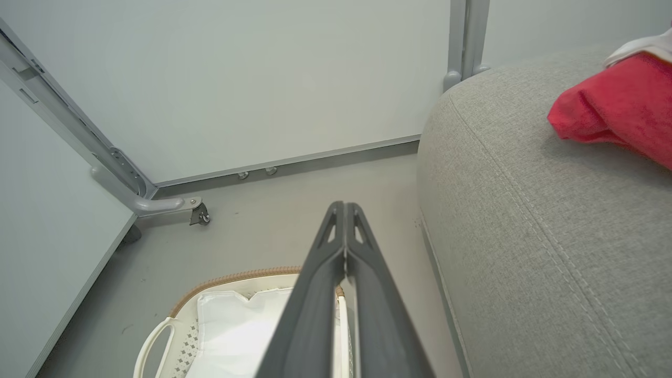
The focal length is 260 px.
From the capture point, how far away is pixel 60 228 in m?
0.59

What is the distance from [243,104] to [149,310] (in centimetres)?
60.1

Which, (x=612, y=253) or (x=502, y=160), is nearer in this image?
(x=612, y=253)

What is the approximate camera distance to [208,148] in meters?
0.80

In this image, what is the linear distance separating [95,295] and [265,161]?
25.48 inches

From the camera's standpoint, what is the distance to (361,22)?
55.5 centimetres

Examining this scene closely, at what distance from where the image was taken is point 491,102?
0.30 meters

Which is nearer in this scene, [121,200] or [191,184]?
[121,200]

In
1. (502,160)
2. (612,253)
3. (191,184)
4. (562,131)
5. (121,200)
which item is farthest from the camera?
(191,184)

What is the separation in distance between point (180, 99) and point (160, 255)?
18.60 inches

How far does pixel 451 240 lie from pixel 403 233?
32.6 cm

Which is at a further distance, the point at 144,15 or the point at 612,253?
the point at 144,15

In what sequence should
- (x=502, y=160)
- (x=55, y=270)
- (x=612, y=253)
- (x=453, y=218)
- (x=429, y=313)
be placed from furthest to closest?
(x=55, y=270), (x=429, y=313), (x=453, y=218), (x=502, y=160), (x=612, y=253)

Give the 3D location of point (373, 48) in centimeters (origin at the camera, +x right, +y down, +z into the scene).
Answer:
(9.2, -37.1, 59.2)

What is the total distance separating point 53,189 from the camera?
0.59m

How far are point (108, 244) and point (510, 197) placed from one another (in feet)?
3.08

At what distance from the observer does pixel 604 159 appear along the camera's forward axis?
187 mm

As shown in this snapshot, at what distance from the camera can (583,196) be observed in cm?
18.1

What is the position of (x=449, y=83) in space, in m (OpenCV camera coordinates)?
(0.288, -0.310, 0.629)

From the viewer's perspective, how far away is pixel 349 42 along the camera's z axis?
0.58 meters

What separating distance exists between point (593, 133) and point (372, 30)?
52.8 centimetres

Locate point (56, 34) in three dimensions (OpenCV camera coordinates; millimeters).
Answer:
(-671, -417, 565)

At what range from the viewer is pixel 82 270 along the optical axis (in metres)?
0.63
